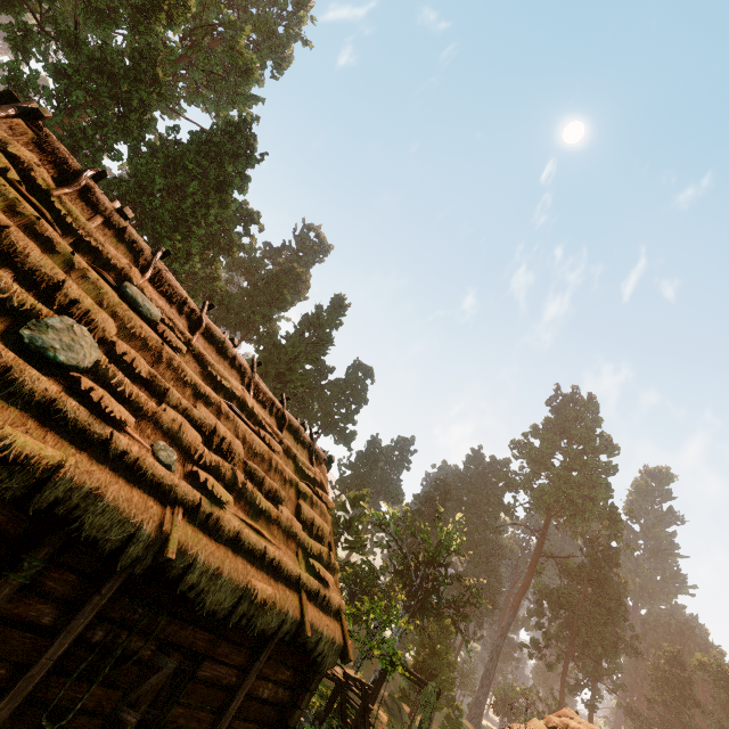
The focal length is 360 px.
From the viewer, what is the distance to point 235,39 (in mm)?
38094

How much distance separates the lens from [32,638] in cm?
482

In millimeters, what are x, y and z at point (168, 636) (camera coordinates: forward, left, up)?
(6188, 3335, -4612)

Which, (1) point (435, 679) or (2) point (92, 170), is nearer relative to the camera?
(2) point (92, 170)

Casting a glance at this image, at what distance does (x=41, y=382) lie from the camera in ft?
15.8

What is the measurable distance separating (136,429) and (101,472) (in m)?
1.08

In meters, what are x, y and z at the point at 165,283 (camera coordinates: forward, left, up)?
(8.88, 4.84, 1.98)

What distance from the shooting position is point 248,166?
111 ft

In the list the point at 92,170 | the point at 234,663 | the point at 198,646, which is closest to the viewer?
the point at 198,646

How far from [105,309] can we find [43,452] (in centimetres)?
313

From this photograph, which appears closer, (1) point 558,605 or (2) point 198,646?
(2) point 198,646

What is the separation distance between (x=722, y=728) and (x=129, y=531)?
74.2 metres

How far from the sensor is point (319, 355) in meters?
52.7

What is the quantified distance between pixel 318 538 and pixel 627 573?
9703 centimetres

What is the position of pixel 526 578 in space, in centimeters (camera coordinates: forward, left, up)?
(5384, -2398, -3155)

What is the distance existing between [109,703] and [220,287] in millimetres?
39493

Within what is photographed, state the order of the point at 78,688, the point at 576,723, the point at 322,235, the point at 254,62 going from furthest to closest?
1. the point at 322,235
2. the point at 254,62
3. the point at 576,723
4. the point at 78,688

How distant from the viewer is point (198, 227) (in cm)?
3319

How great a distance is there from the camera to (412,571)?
28734 millimetres

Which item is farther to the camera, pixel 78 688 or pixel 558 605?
pixel 558 605

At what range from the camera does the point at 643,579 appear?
74.7m

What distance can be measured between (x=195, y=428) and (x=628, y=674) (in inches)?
3547

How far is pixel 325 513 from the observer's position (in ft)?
37.8
